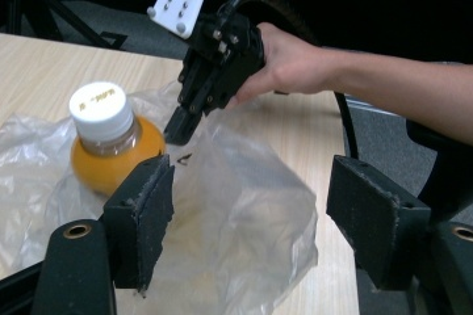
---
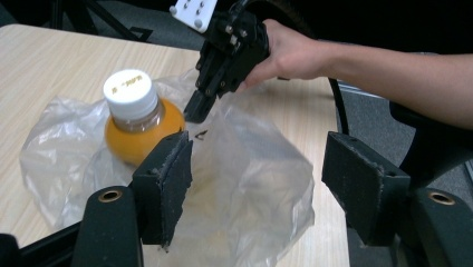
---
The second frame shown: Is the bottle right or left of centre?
Left
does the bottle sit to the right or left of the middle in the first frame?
Left
